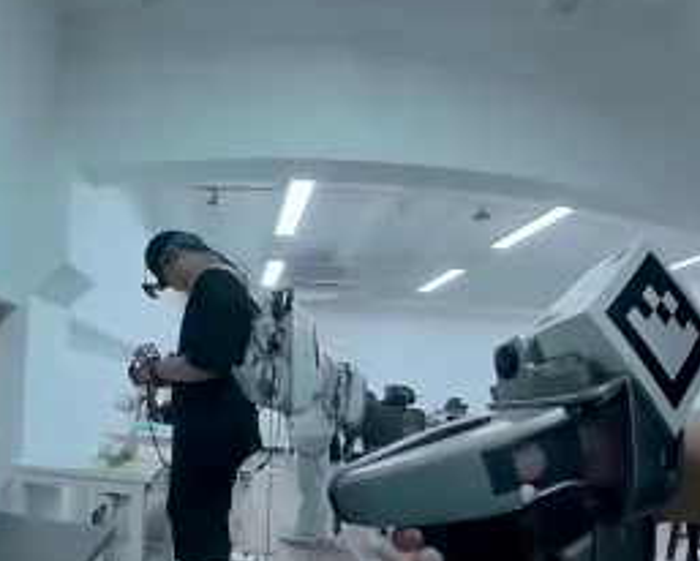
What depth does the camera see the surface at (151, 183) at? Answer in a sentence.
The z-distance from the camera to the surface at (151, 183) is 1.944 m.

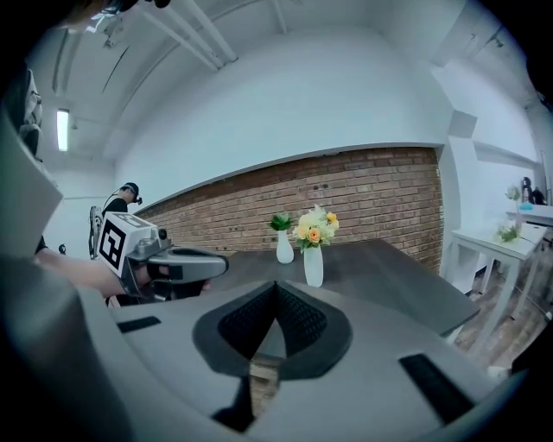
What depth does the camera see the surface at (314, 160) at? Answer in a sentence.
The z-distance from the camera to the surface at (314, 160) is 0.915 m.

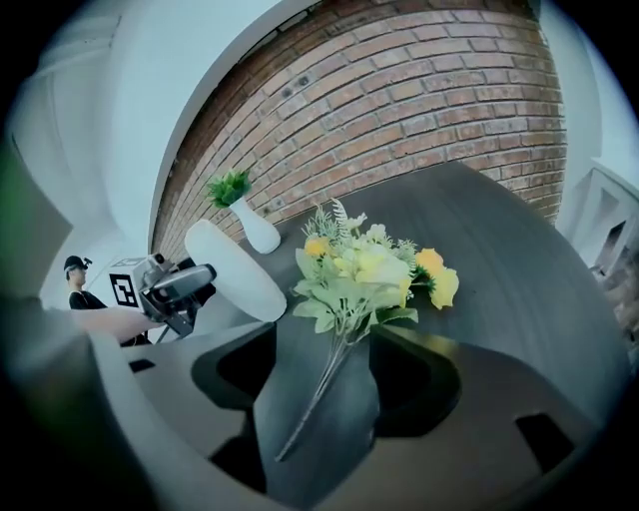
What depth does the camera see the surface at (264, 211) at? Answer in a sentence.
The z-distance from the camera to the surface at (264, 211) is 0.753 m.

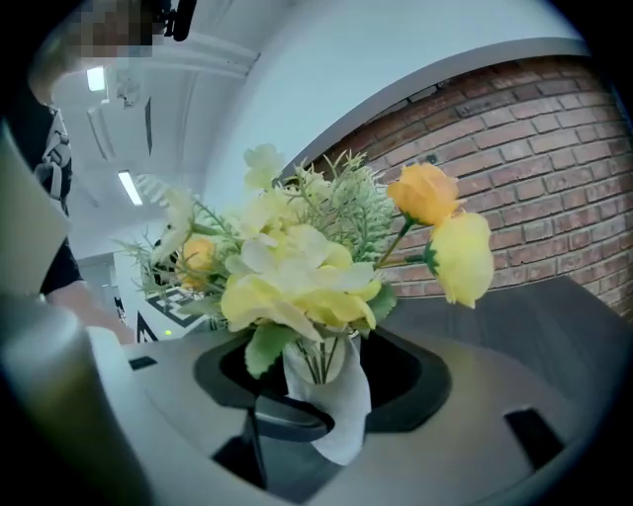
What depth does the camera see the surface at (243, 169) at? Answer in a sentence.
The z-distance from the camera to the surface at (243, 169) is 0.970 m.

